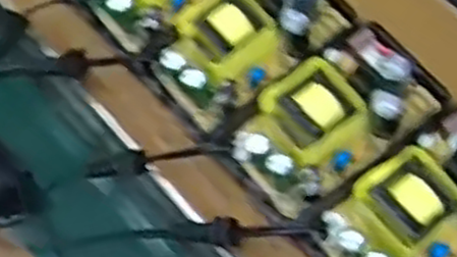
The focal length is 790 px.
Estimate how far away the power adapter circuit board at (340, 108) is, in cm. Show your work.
Endpoints: (246, 180), (415, 58)
True span ≈ 6.9 cm
Span in the image = √((415 - 246)² + (180 - 58)²) = 208 px
Depth = focal length × true span / span in the image = 790 × 6.9 / 208 = 26.2 cm
